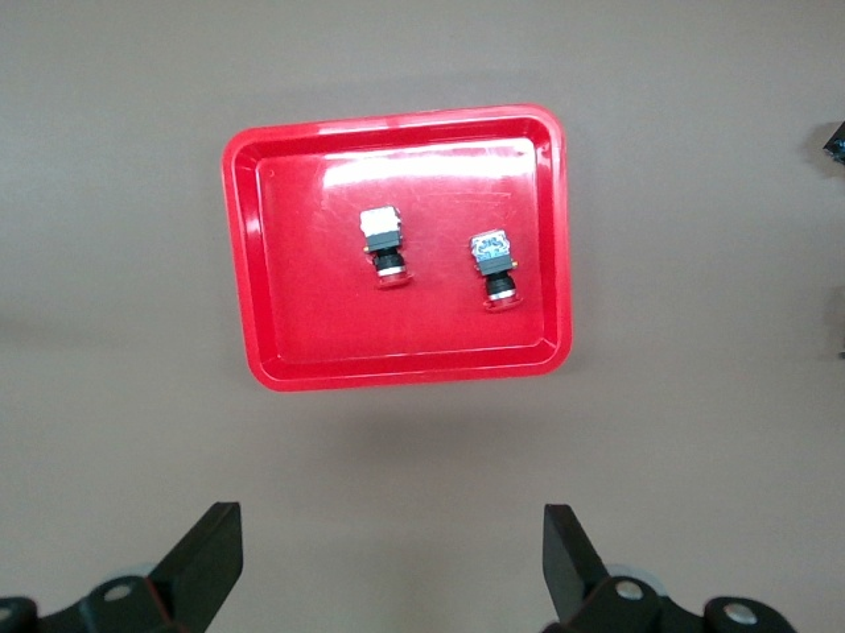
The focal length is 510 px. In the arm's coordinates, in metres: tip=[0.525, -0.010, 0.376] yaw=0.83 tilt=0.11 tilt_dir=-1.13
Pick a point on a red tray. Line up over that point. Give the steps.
Red tray: at (462, 172)
Going straight down, the gripper lands at: (432, 312)
Gap right in the picture ≈ 0.033 m
Gap up in the picture ≈ 0.144 m
Picture right, in the arm's axes = (cos(yaw), sin(yaw)) = (cos(0.83), sin(0.83)) = (0.675, 0.738)
Picture up, in the arm's axes = (-sin(yaw), cos(yaw)) = (-0.738, 0.675)
Move = gap right * picture right + gap up * picture up = 0.033 * (0.675, 0.738) + 0.144 * (-0.738, 0.675) = (-0.084, 0.122) m
Target = tip + move = (0.525, -0.010) + (-0.084, 0.122) = (0.441, 0.112) m
Length of the move = sqrt((-0.084)^2 + 0.122^2) = 0.148 m
Lined up before the move (within 0.02 m)? 0.148 >= 0.02, so no
